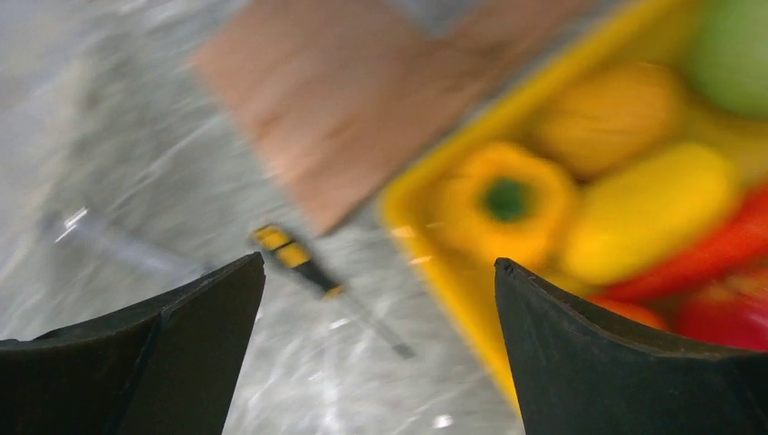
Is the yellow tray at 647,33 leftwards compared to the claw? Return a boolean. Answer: false
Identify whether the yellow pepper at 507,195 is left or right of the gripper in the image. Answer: right
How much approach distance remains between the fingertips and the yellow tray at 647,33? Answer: 166 mm
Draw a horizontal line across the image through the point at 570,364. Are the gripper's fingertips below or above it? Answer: above
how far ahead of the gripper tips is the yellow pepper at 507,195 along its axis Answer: 70 mm
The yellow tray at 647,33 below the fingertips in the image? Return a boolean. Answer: false
